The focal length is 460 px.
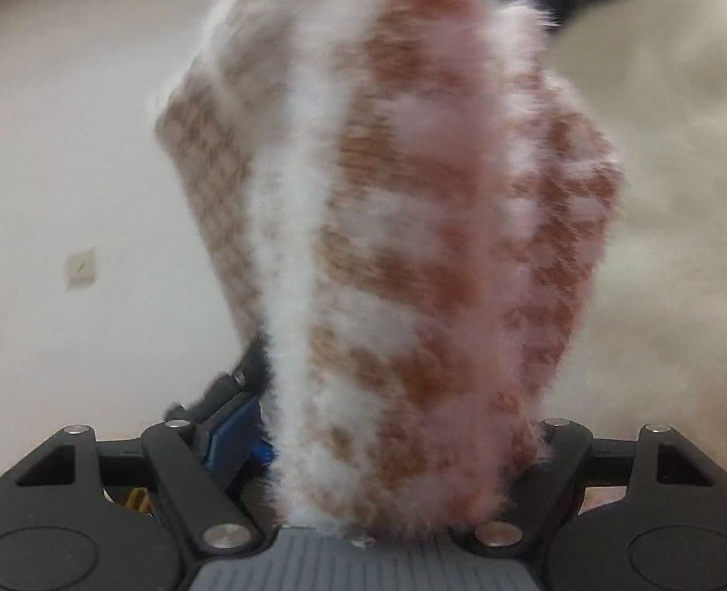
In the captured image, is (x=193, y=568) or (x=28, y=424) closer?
(x=193, y=568)

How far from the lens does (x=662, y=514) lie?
0.054 m

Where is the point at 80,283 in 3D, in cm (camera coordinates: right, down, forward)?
(-65.5, -2.6, 93.3)

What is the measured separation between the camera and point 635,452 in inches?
2.90

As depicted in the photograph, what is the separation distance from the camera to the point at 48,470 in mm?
68

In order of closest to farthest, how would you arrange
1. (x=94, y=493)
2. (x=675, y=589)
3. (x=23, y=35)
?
(x=675, y=589)
(x=94, y=493)
(x=23, y=35)

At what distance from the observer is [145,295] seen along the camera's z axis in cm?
96.0

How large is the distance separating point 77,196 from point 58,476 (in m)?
1.091

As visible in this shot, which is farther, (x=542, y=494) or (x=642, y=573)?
(x=542, y=494)

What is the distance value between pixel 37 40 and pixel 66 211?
550 mm

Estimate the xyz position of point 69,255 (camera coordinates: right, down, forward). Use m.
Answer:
(-0.687, -0.093, 0.927)

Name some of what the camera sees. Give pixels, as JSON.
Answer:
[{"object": "sweater", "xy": [399, 237]}, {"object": "cream garment", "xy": [710, 237]}]

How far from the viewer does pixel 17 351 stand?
2.984 feet

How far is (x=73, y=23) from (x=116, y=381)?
96.4cm

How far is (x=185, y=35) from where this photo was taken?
97.8 centimetres

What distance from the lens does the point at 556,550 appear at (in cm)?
5.2

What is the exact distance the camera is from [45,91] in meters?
0.913

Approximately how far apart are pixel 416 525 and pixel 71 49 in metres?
1.353
